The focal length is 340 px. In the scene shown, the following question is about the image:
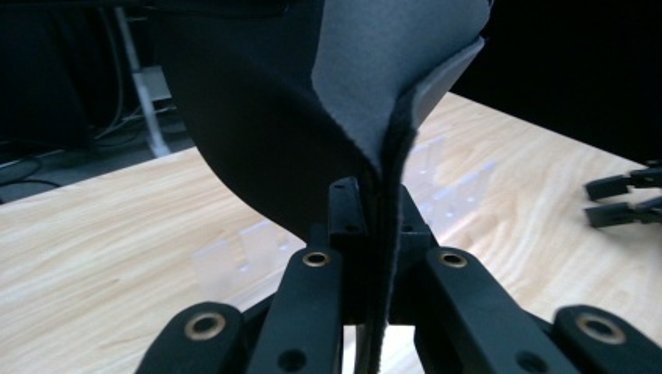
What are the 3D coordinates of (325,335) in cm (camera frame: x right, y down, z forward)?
(-0.1, 2.4, 5.4)

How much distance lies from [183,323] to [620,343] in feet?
0.24

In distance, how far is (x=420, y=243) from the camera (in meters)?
0.08

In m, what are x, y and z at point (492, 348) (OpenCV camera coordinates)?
(0.025, 0.025, 0.051)

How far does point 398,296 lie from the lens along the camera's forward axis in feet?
0.27

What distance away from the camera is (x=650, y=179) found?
0.45 metres

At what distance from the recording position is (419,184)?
53.3 centimetres

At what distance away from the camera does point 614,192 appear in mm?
493

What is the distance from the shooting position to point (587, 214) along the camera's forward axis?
0.48 metres

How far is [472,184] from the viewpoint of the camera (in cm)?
42.9

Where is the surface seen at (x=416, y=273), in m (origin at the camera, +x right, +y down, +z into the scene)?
(0.020, 0.021, 0.081)

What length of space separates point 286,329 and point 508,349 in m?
0.03

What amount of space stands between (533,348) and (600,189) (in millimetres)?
590

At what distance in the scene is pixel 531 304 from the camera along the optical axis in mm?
387

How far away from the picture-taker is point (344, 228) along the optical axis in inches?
3.29
